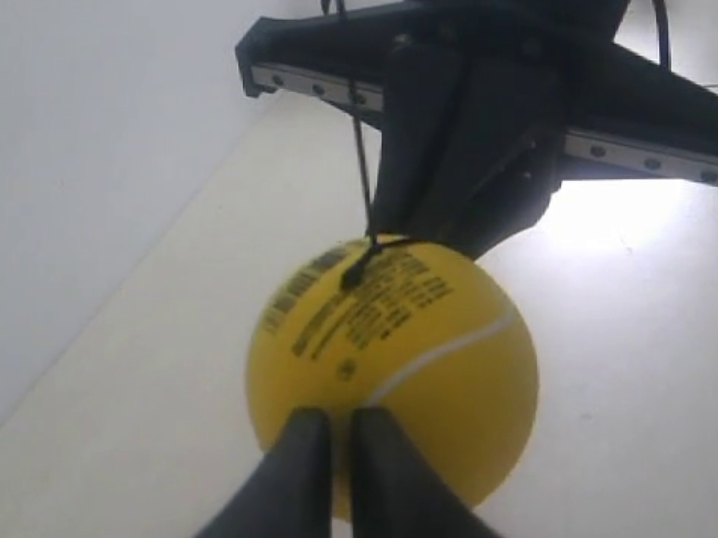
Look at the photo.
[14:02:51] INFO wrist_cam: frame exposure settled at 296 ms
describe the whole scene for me A yellow ball with a white curved line and black printing, including a barcode, sits against a plain pale background. Black robotic hardware with a cable and a strip of metal with screws or holes is above it. Two dark, blurry gripper fingers poke in from the bottom edge.
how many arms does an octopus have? Eight
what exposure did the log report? 296 ms
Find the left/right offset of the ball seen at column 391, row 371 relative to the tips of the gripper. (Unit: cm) 0.7 centimeters right.
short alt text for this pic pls Yellow ball beneath black robot hardware
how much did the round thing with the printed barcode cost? Can't tell, the photo doesn't show what it cost.
